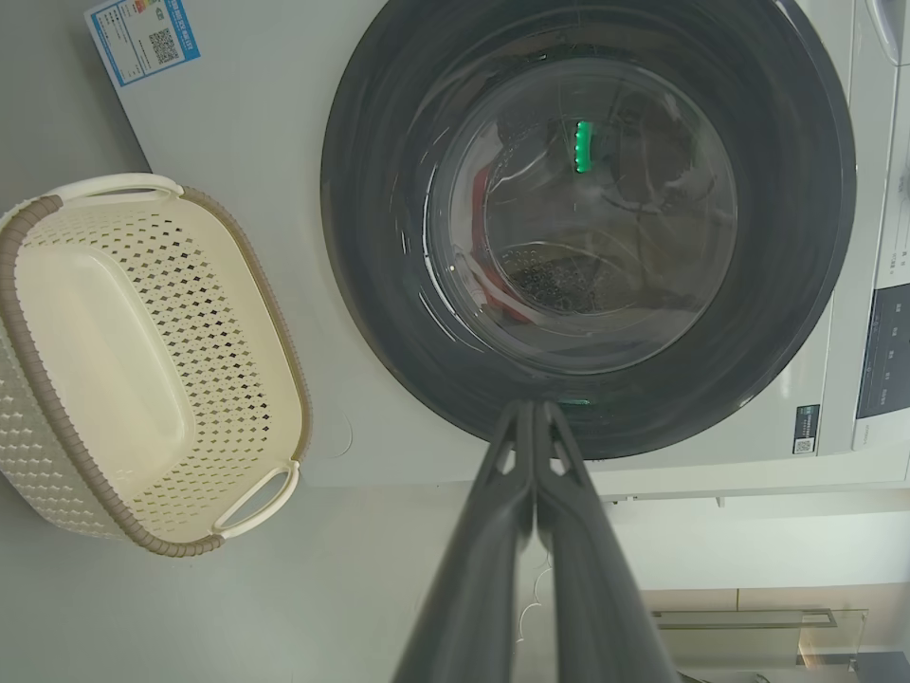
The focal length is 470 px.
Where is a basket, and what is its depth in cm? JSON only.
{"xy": [100, 325], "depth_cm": 39.4}
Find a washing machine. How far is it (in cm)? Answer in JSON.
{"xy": [606, 207], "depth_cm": 43.5}
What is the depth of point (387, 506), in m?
0.897
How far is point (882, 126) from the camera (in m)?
0.340
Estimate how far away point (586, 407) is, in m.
0.454
